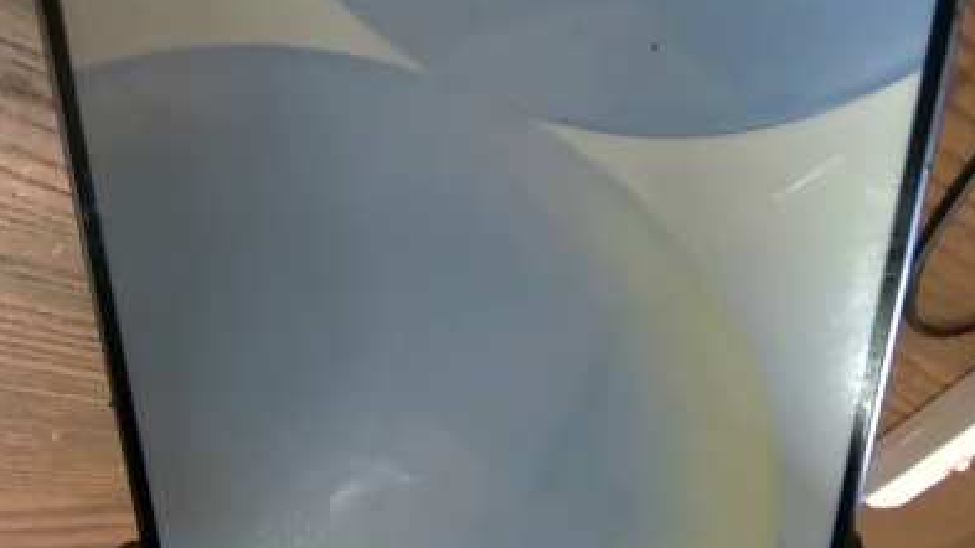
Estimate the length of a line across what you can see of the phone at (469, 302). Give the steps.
Actual size ≈ 7.3 cm
Edge pixels: (95, 302), (899, 302)
Size in pixels = 899 − 95 = 804 px
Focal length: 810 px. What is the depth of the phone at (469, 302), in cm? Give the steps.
Depth = focal length × actual size ÷ size in pixels = 810 × 7.3 ÷ 804 = 7.4 cm
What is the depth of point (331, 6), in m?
0.064
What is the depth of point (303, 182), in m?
0.070
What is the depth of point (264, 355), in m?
0.076
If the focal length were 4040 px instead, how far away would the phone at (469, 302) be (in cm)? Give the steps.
Depth = focal length × actual size ÷ size in pixels = 4040 × 7.3 ÷ 804 = 36.7 cm
